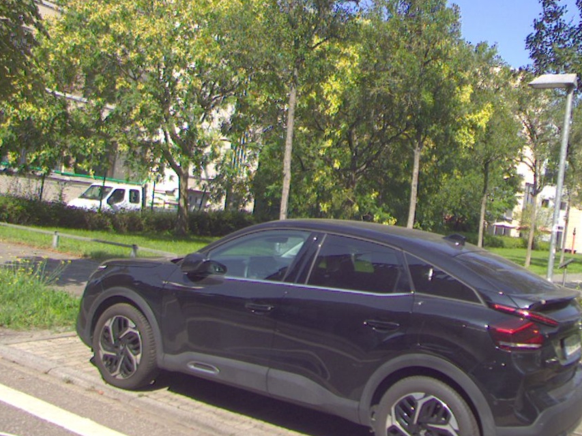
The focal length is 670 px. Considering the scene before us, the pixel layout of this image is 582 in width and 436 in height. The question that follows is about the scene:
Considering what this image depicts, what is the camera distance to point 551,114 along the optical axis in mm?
29140

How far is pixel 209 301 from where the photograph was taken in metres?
4.94

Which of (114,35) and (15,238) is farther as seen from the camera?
(114,35)

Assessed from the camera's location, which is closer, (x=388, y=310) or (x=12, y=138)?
(x=388, y=310)

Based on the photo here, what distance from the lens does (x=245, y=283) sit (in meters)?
4.99

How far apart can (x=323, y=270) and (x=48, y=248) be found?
11.3 meters

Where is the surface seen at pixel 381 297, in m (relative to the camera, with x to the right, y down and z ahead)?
(0.60, 0.50, 4.39)

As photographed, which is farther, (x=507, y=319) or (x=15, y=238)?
(x=15, y=238)

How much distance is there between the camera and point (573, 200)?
37.9 metres

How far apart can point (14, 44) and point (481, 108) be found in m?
13.7

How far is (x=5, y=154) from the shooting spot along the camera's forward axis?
763 inches

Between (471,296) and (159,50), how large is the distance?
14405mm

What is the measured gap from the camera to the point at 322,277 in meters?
4.65

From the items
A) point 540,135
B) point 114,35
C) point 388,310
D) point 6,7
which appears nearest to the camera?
point 388,310

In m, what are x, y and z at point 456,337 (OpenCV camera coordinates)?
(1.02, 0.71, 4.04)

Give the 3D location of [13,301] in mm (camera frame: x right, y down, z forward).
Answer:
(-3238, 950, 8240)

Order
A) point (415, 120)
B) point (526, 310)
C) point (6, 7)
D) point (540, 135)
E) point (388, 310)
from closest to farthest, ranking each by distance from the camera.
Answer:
point (526, 310) → point (388, 310) → point (6, 7) → point (415, 120) → point (540, 135)

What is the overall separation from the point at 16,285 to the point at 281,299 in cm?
504

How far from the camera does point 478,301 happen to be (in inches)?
162

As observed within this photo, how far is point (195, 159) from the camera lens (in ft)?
63.8

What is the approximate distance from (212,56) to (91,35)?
10.1 ft

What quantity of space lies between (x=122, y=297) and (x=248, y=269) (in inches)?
45.6

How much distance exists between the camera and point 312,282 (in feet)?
15.1
